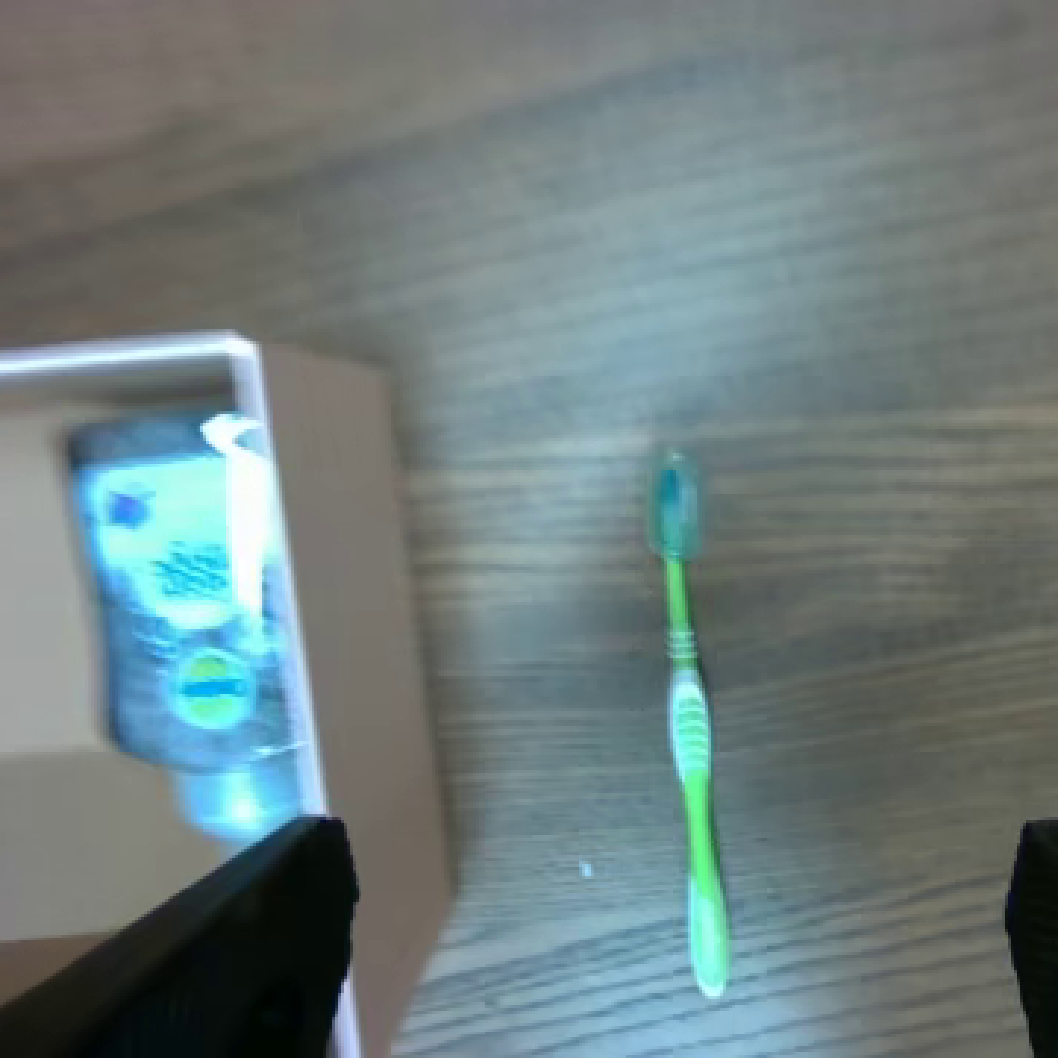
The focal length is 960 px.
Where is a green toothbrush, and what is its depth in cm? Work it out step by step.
Position in the image: (677, 483)
Endpoints: (670, 453), (708, 999)
Apparent span = sqrt((708 - 670)^2 + (999 - 453)^2) = 547 px
True span: about 19.2 cm
Depth = focal length * true span / apparent span = 960 * 19.2 / 547 = 33.7 cm
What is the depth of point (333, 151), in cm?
30.8
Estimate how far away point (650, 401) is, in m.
0.316
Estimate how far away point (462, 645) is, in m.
0.323
